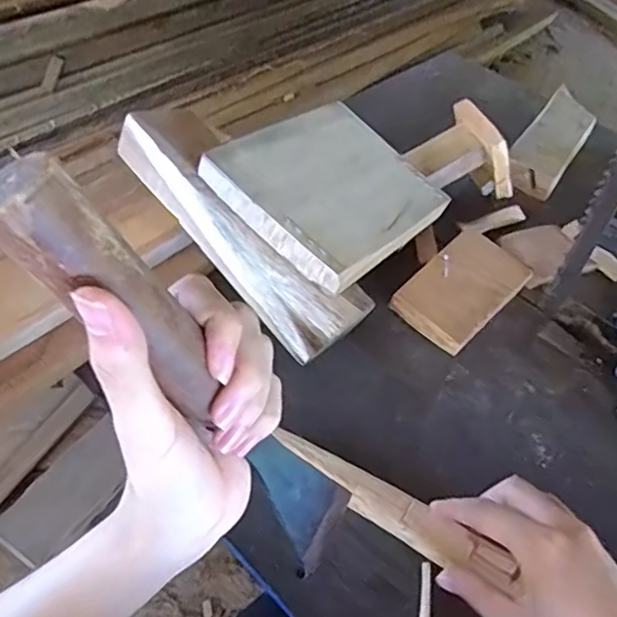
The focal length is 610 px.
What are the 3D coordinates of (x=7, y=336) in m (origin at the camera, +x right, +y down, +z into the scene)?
(-0.209, 0.019, 0.419)

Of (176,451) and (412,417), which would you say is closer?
(176,451)

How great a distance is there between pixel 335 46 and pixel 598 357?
1.46m

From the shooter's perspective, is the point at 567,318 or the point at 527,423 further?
the point at 567,318

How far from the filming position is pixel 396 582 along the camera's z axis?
362 mm

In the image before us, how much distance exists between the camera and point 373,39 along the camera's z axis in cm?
178.3

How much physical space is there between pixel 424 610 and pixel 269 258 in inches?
10.05

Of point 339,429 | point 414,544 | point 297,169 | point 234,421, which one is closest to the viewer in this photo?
point 234,421

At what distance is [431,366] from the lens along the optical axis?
470mm

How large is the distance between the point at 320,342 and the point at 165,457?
0.23 meters

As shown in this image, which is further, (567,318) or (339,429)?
(567,318)

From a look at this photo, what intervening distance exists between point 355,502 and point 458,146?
0.36 metres

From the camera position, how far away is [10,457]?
113.8 cm

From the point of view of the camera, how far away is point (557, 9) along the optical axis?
231.4 centimetres

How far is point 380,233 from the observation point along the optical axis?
1.545 feet

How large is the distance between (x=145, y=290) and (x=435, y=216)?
0.37 m

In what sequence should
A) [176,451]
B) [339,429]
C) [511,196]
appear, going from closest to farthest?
[176,451] < [339,429] < [511,196]

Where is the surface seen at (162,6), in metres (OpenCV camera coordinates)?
(-0.340, -0.701, 1.405)

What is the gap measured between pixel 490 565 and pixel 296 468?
0.14 meters

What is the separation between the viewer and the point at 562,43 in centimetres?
237.9

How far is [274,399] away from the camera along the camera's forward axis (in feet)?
0.86

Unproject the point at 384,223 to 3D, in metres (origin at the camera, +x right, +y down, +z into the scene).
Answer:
(0.061, -0.068, 0.480)

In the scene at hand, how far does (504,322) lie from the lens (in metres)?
0.51
